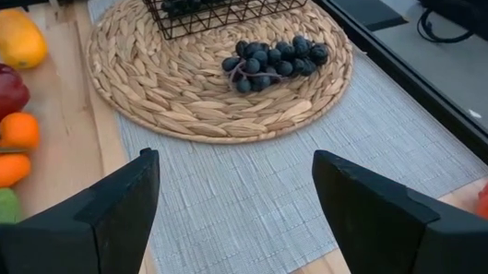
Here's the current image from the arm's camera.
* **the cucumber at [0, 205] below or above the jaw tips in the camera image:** Below
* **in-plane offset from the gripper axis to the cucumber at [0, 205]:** Left: 184 mm; down: 102 mm
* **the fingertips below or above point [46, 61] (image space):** Below
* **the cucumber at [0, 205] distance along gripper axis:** 102 mm
